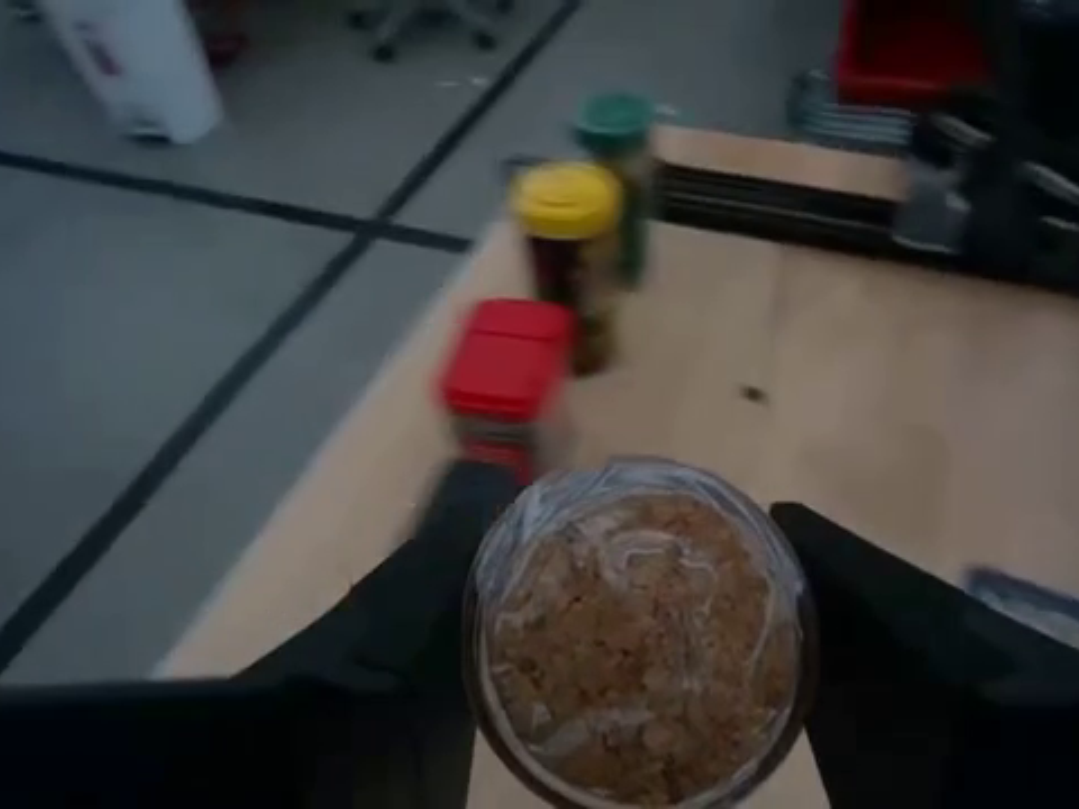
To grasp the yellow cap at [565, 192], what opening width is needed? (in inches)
It measures about 1.9 inches.
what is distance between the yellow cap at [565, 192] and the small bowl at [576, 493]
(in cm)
Around 27.0 centimeters.
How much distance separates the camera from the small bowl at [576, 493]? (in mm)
I'd estimate 82 millimeters.
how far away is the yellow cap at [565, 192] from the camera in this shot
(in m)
0.330 meters from the camera.
